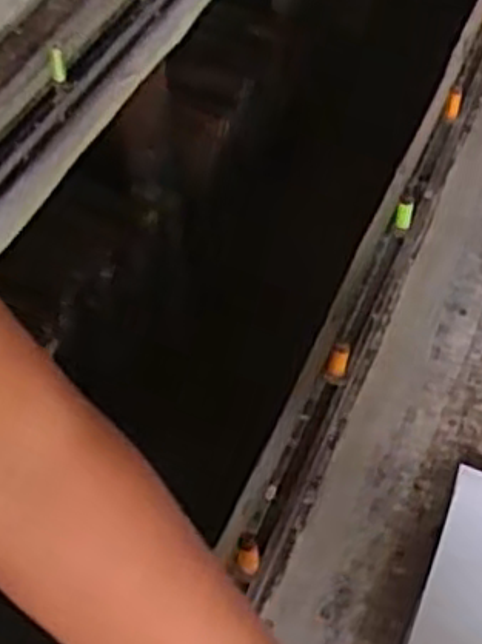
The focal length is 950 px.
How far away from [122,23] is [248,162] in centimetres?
56.7

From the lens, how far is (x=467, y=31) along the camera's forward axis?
1099mm

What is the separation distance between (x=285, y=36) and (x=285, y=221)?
39.3cm

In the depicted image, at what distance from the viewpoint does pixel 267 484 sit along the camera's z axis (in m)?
0.72

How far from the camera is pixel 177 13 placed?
1.06m

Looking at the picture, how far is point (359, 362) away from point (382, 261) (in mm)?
109

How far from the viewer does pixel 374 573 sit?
71.4cm

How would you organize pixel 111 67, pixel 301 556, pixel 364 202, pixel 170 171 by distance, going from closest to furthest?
pixel 301 556 → pixel 111 67 → pixel 170 171 → pixel 364 202

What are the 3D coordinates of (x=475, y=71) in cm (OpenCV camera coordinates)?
(26.4, -28.2, 104.9)

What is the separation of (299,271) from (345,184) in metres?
0.19

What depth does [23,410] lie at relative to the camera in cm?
43.6

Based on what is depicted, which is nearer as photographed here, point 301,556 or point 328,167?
point 301,556

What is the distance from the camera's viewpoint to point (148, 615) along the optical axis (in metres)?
0.47

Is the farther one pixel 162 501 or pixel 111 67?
pixel 111 67

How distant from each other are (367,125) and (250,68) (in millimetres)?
223

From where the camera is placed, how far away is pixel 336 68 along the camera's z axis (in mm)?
1662

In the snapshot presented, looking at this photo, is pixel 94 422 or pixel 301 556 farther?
pixel 301 556

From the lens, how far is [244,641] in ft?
1.60

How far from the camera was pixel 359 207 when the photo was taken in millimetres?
1565

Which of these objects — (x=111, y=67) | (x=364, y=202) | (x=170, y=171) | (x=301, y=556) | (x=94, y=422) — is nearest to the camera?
(x=94, y=422)

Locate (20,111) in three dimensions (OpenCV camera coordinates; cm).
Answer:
(-21.6, -20.8, 96.0)

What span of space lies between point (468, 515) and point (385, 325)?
192 millimetres

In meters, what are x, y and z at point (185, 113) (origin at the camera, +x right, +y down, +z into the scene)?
(-0.090, -0.344, 1.577)
